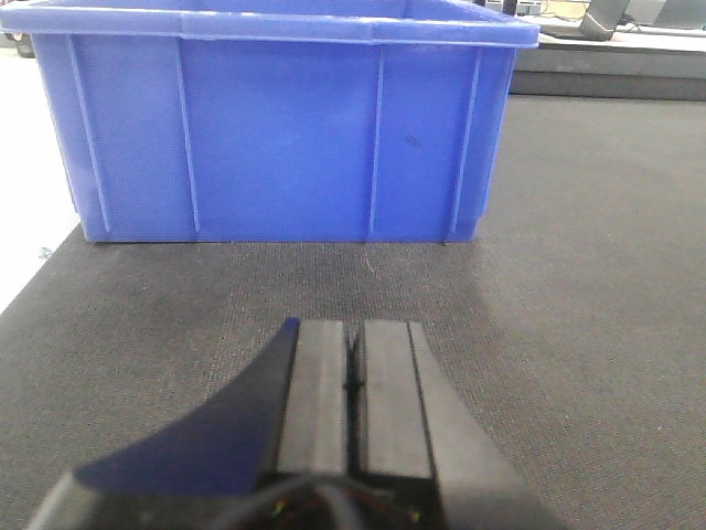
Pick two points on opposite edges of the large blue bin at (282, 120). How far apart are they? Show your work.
Real size ≈ 31.4 cm
Edges: (54, 120), (500, 120)
Apparent size = 500 − 54 = 446 px
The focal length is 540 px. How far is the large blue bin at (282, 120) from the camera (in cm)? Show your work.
Depth = focal length × real size / apparent size = 540 × 31.4 / 446 = 38.0 cm
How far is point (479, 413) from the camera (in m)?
0.28
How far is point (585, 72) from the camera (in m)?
0.97
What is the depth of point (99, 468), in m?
0.07
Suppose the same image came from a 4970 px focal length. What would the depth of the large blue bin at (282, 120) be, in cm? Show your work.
Depth = focal length × real size / apparent size = 4970 × 31.4 / 446 = 349.9 cm
